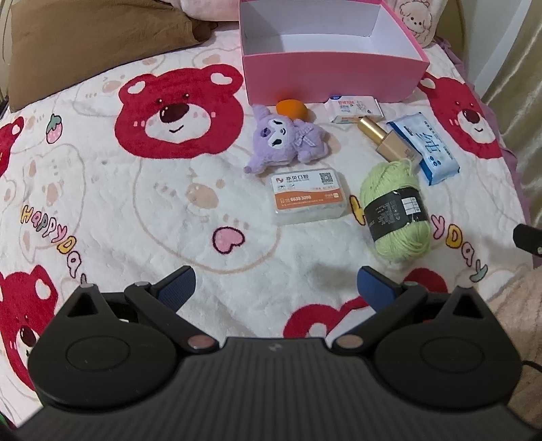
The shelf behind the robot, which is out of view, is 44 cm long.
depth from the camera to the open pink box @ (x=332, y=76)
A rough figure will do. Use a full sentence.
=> The open pink box @ (x=332, y=76) lies at roughly 322 mm from the camera.
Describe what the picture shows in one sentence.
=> A black gripper reaches over white bear-print fabric holding a pink open box, a purple plush toy, a green bundle with a black band, and several small packages.
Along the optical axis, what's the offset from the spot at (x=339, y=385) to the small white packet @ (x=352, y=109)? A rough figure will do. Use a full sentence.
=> Relative to the spot at (x=339, y=385), the small white packet @ (x=352, y=109) is further back by 311 mm.
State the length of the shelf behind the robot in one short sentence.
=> The shelf behind the robot is 44 cm long.
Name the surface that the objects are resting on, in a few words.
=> White fabric with a bear print
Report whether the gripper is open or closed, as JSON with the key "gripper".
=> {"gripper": "open"}
